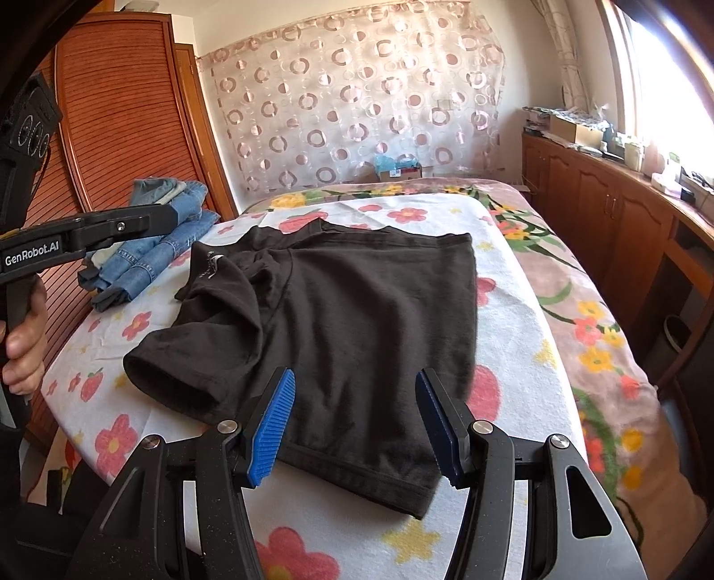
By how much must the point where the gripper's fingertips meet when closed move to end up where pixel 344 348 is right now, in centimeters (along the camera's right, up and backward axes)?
(-0.8, 0.9, -4.0)

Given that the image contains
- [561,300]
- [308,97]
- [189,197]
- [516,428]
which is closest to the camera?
[516,428]

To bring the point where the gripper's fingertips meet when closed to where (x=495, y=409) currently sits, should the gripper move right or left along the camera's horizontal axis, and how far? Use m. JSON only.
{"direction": "right", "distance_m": 0.070}

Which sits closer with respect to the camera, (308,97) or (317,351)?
(317,351)

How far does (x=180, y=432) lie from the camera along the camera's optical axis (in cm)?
13.6

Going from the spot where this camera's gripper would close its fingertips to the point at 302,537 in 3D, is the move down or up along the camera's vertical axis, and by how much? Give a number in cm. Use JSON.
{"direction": "down", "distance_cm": 6.9}

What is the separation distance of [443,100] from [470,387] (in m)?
2.075

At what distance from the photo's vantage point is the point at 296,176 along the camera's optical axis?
2.058 meters

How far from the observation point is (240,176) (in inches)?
82.29

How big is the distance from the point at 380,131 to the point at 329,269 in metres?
1.950

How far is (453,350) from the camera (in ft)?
0.512

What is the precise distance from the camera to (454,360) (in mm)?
150

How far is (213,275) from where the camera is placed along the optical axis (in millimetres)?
216

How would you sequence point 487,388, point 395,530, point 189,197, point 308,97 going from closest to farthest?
point 395,530
point 487,388
point 189,197
point 308,97

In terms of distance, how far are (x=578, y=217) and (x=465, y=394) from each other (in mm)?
1612

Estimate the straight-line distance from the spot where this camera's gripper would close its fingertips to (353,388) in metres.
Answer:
0.020

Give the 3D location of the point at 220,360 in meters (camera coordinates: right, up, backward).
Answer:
(-0.087, -0.036, -0.161)

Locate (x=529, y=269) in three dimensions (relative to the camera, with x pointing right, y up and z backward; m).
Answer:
(0.440, 0.090, -0.601)

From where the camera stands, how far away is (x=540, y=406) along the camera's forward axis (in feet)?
0.374

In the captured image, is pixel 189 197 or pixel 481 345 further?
pixel 189 197

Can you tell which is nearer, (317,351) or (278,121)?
(317,351)

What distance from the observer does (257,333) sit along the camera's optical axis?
176 millimetres

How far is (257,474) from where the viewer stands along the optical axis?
0.064 metres

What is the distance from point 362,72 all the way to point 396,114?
1.368 ft

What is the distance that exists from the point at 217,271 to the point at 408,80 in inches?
79.49

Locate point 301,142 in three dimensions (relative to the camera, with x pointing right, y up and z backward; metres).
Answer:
(-0.419, 1.259, -1.864)

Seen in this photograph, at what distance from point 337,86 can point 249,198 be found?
48.44 inches
